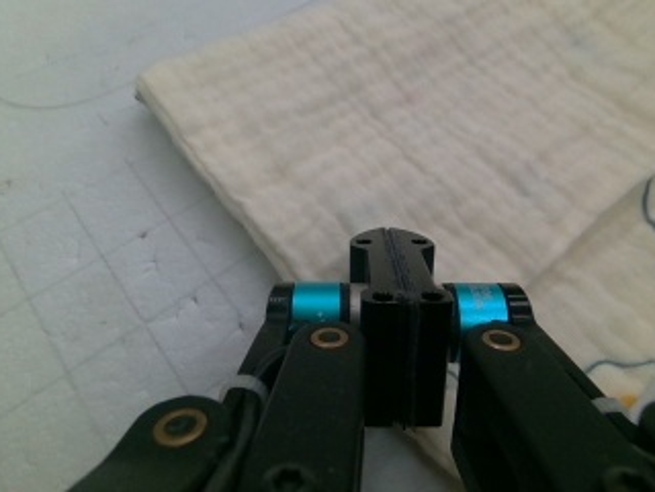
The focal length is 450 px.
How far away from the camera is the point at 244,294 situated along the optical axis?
0.119 metres

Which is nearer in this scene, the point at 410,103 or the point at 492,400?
the point at 492,400

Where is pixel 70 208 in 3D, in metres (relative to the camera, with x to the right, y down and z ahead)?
(-0.073, -0.011, 0.129)

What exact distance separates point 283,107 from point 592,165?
0.351 ft

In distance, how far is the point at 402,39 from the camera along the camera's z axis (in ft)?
0.569

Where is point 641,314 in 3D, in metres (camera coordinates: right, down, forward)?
(0.089, 0.019, 0.121)

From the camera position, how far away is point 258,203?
133 mm

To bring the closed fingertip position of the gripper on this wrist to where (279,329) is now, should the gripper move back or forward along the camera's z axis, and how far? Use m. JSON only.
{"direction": "back", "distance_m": 0.032}

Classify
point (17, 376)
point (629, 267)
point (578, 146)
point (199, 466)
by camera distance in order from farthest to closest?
point (578, 146)
point (629, 267)
point (17, 376)
point (199, 466)

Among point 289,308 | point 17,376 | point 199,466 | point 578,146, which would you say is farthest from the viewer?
point 578,146

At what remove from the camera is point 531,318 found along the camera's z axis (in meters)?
0.079

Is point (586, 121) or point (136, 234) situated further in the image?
point (586, 121)

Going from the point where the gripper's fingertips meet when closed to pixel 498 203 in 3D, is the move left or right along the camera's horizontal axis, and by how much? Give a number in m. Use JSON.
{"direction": "right", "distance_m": 0.040}

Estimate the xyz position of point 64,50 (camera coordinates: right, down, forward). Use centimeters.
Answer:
(-9.4, -7.0, 16.1)

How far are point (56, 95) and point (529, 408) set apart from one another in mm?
165

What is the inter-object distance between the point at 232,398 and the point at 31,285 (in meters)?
0.083

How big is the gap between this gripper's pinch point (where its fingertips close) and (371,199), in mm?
31

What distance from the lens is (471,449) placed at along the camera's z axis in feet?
0.231

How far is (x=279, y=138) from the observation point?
146mm

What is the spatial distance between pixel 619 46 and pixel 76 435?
23.2 centimetres

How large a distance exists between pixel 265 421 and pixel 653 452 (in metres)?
0.048

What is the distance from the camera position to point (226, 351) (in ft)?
0.364

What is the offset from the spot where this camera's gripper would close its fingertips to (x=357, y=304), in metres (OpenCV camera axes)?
(-0.008, 0.003, -0.031)

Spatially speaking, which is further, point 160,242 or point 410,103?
point 410,103

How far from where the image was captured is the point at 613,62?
6.87 inches

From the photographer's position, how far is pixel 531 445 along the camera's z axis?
0.051m

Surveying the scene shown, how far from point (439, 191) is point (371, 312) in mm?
73
